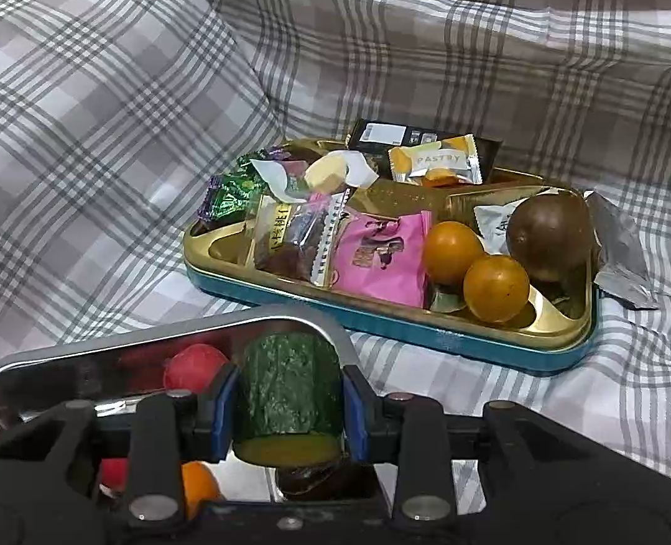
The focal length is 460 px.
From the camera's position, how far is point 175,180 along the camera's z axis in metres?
0.387

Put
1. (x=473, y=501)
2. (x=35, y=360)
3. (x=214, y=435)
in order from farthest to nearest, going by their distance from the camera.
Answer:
1. (x=35, y=360)
2. (x=473, y=501)
3. (x=214, y=435)

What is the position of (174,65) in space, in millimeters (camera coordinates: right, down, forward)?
(-147, -193, 384)

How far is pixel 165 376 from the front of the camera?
24.3 cm

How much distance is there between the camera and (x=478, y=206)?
0.346 m

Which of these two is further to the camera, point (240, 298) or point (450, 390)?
point (240, 298)

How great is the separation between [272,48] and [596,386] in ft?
1.372

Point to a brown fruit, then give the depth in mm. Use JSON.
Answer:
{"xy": [550, 235], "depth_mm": 271}

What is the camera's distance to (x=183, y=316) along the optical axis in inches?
12.61

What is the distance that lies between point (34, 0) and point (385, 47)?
0.334 m

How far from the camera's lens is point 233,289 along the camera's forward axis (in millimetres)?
320

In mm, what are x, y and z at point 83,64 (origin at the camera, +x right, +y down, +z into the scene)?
(-211, -178, 325)

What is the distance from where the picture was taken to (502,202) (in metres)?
0.361

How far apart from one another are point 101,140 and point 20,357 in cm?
18.9

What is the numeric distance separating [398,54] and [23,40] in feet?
1.107

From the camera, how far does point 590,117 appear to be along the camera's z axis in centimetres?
36.1

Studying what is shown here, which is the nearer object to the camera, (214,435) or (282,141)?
(214,435)

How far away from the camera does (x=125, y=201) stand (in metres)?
0.353
